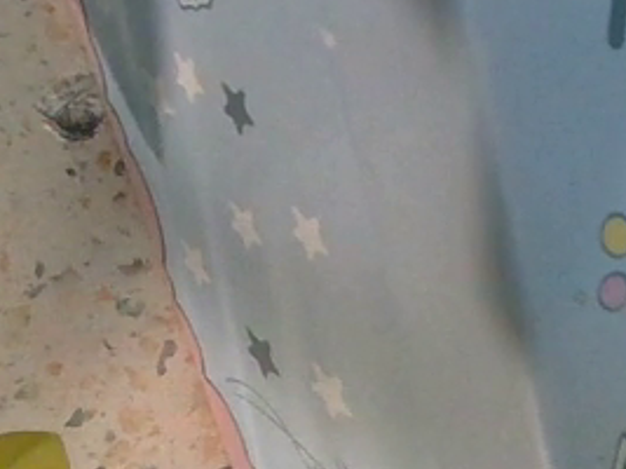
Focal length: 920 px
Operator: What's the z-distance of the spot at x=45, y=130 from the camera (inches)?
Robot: Maybe 4.6in.
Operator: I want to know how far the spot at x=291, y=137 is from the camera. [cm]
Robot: It's 7.7cm away.
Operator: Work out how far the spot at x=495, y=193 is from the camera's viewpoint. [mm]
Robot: The depth is 59mm.
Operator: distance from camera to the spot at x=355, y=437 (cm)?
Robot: Around 9.2cm.
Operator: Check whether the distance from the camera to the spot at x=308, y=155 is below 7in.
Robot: yes
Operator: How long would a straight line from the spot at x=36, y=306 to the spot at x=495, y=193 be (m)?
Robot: Straight line: 0.078m.
